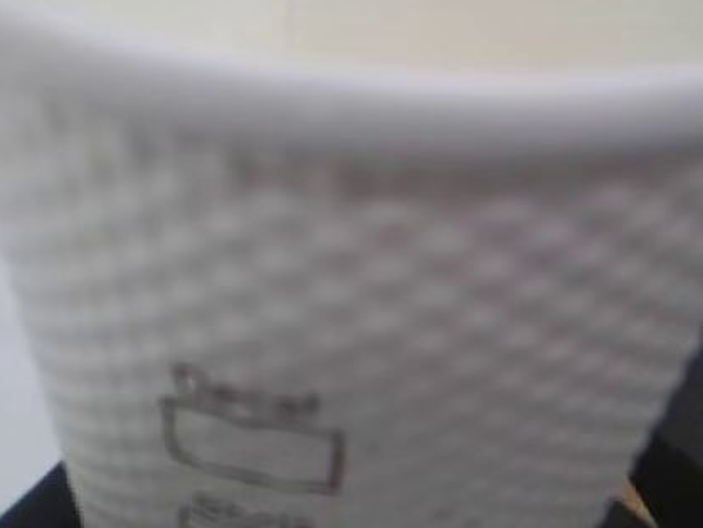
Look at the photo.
Tell me the distance between the camera and point (21, 416). (in inches)
Answer:
Around 14.4 inches.
Tell me the distance between the camera and point (27, 421). (in inches)
Answer:
Around 14.3 inches.
Tell me the distance between the camera and point (177, 508). (in inches)
Answer:
Around 2.8 inches.
Tell me the distance between the camera and point (681, 431). (in inches)
Answer:
Around 15.4 inches.
Tell me the distance between the camera and point (671, 419). (in inches)
Answer:
Around 15.6 inches.
